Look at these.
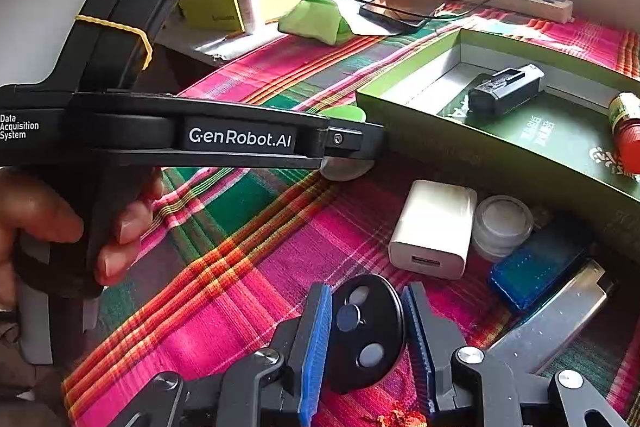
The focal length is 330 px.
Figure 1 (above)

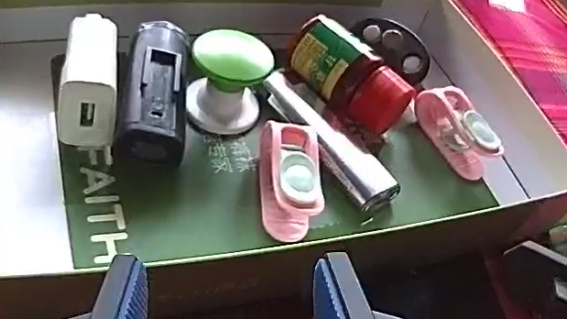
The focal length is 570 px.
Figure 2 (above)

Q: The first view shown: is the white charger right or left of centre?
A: right
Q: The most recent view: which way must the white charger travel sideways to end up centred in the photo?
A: right
